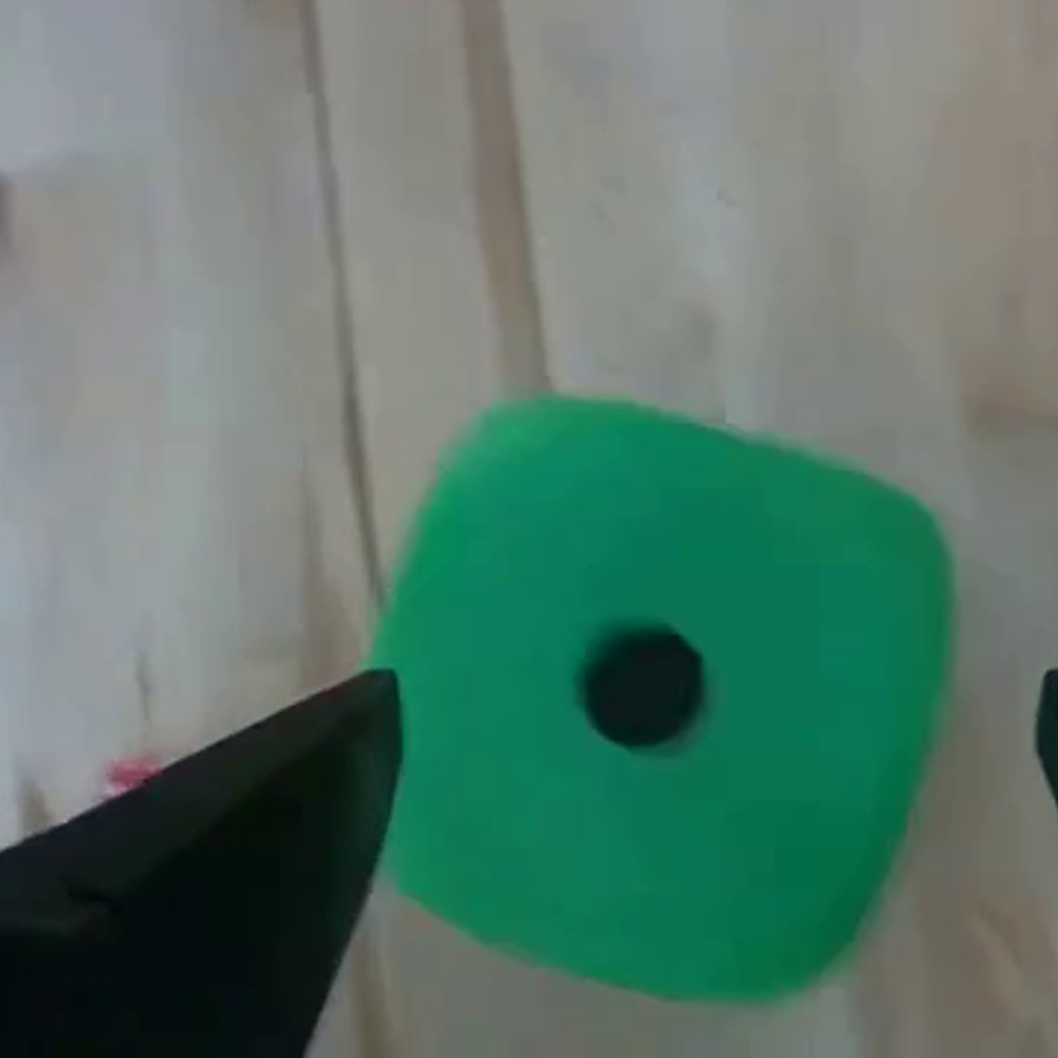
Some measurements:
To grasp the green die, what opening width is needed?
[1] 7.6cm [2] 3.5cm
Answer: [1]
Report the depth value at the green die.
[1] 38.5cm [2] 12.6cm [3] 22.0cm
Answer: [2]
